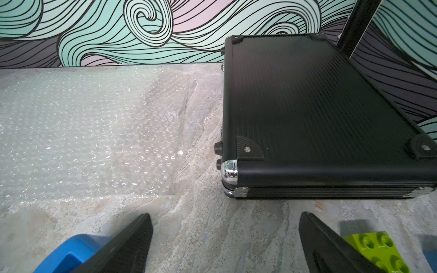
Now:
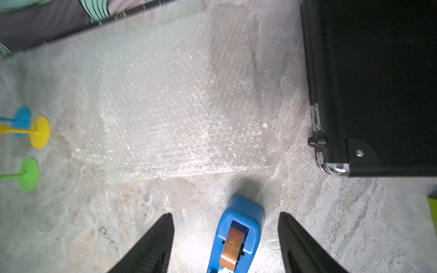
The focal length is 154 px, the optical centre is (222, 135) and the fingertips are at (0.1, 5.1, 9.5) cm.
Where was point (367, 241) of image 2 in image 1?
out of view
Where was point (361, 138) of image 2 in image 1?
[250, 139]
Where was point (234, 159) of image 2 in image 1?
[130, 182]
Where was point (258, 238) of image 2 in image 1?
out of view
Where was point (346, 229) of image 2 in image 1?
out of view
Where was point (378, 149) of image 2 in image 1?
[265, 148]
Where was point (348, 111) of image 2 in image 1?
[241, 119]
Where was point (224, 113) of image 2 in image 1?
[140, 133]
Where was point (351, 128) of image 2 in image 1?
[241, 129]
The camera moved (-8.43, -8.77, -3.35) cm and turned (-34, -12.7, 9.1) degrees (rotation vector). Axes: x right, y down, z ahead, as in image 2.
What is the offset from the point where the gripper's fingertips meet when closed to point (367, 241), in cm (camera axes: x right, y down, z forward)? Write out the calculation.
Match in image 1: out of view, so can't triangulate
Estimated depth ≈ 19.5 cm
Right of the camera ≈ 18.4 cm
Down from the camera ≈ 12.6 cm
Offset = (right, down, depth) - fingertips = (18.4, 12.6, 19.5) - (0.1, 5.1, 9.5) = (18.3, 7.5, 10.0) cm
If I closed now, would that point be between the fingertips? no
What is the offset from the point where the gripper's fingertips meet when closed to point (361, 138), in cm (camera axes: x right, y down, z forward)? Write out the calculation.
Match in image 1: (250, 139)
Lens distortion: small
Without the rotation = (250, 139) rotated by (34, 12.7, -9.1) degrees = (290, 23)
Parallax in y = 23 - 138 = -115 px
Pixels from centre = 23 - 135 = -112 px
Depth = (focal length · move down - pixels from centre · move ahead) / parallax = (154 · (-8.77) - (-112) · (-3.35)) / (-115) = (-1350.58 - 375.2) / (-115) = -1725.78 / (-115) = 15.0 cm
Right of the camera = (x - centre x) · depth / focal length = (361 - 222) · 15.0 / 154 = 13.5 cm
Down from the camera = (y - centre y) · depth / focal length = (138 - 135) · 15.0 / 154 = 0.3 cm
Offset = (right, down, depth) - fingertips = (13.5, 0.3, 15.0) - (0.1, 5.1, 9.5) = (13.4, -4.8, 5.5) cm
If I closed now, would that point be between the fingertips? no
